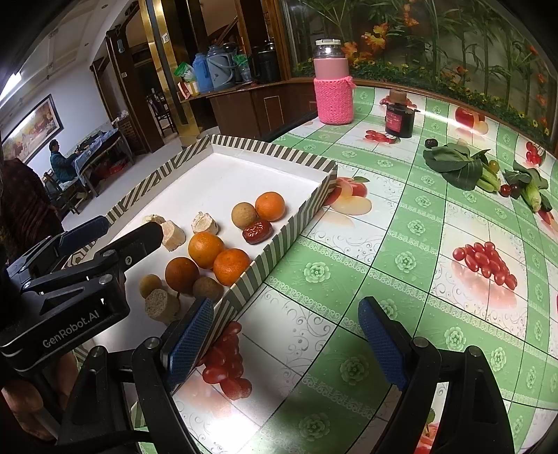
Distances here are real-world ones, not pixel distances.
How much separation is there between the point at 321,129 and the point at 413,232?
293 millimetres

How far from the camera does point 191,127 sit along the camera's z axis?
177.1cm

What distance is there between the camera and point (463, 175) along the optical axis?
22.0 cm

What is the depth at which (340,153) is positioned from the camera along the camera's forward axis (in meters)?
0.307

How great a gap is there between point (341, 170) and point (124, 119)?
13.269 feet

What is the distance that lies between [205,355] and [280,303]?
75 millimetres

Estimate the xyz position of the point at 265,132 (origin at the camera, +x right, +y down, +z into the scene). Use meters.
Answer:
(-0.133, -0.762, 1.375)

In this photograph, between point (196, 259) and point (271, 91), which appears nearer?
point (196, 259)

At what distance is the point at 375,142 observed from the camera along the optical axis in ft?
1.063

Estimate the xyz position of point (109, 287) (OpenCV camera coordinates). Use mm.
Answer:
(-70, 19, 64)

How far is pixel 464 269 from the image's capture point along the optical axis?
5.96 inches

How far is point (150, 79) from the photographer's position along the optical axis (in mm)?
2678

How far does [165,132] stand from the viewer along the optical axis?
11.377 feet

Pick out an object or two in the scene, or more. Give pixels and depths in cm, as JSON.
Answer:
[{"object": "glossy green-checked worktop", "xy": [412, 224], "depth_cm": 19.8}]

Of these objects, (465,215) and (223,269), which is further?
(465,215)

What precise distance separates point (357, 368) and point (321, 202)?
0.165 metres

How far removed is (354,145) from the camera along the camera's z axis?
32.0 cm

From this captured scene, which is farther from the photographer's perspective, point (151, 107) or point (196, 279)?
point (151, 107)
